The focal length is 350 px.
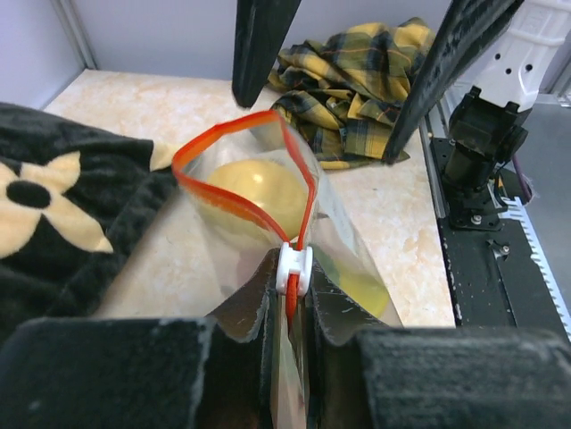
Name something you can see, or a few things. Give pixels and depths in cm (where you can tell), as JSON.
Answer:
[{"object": "slider", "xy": [293, 265], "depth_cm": 10.1}, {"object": "unsealed zipper", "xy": [234, 207]}]

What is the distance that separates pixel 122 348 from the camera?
33 millimetres

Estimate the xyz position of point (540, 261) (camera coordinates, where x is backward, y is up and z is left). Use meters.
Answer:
(-0.445, -0.060, -0.323)

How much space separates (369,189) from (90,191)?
0.370 m

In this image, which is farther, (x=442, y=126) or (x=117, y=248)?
(x=442, y=126)

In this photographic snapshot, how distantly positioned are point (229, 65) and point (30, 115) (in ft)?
1.561

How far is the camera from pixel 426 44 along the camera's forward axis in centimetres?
56.4

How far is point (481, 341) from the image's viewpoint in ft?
0.107

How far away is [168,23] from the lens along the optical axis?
28.16 inches

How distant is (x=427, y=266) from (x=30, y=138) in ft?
1.547

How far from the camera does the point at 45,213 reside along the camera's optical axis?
31.4 centimetres

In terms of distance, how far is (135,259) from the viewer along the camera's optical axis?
0.441m

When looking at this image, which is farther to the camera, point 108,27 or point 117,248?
point 108,27

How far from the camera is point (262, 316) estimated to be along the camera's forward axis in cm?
8.2

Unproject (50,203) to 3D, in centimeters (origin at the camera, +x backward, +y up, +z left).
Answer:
(-32.2, 1.1, 22.4)

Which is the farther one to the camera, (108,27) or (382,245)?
(108,27)

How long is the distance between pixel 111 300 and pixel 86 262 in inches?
3.08

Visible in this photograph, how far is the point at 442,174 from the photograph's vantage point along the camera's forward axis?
1.781 feet
